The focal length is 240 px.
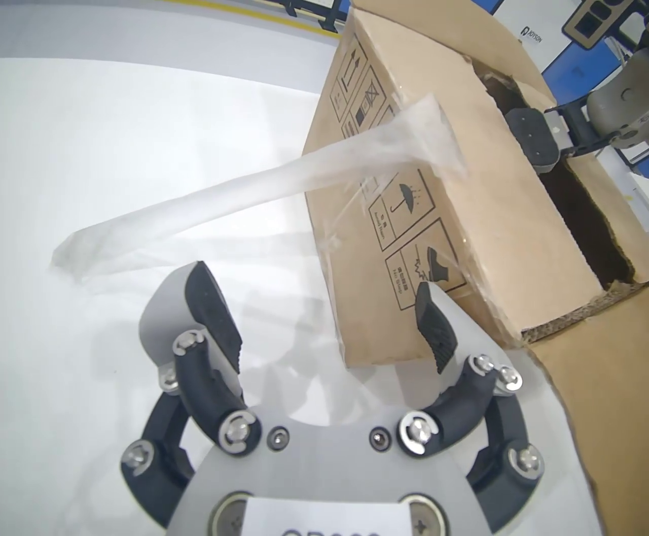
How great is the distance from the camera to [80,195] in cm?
19.8

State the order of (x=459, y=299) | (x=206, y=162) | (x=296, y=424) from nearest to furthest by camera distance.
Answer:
1. (x=296, y=424)
2. (x=459, y=299)
3. (x=206, y=162)

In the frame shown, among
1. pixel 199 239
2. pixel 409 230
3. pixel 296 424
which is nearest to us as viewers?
pixel 296 424

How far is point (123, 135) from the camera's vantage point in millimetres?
233

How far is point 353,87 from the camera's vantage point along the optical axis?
0.554 feet

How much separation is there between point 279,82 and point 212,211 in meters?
1.55

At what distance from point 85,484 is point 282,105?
1.386 feet

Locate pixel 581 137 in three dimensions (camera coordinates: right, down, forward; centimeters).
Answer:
(20.2, -10.6, 17.6)

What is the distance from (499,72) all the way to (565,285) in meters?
0.24

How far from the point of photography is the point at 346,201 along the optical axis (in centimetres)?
18.8

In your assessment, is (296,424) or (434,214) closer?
(296,424)

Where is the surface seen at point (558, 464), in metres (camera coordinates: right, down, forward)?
(0.283, 0.245, 0.266)

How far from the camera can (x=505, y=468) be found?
64 millimetres

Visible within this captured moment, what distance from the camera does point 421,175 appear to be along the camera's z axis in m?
0.12

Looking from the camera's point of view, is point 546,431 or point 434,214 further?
point 546,431

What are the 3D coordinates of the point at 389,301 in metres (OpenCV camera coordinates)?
(0.036, 0.020, 0.148)

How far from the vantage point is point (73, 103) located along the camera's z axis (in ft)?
0.74

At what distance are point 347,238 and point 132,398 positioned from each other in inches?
7.57

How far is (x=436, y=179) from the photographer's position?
0.365 ft

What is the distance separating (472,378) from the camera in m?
0.07

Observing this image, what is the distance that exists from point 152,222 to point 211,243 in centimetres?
7.1

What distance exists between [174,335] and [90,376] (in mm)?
150

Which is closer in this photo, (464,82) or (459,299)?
(459,299)
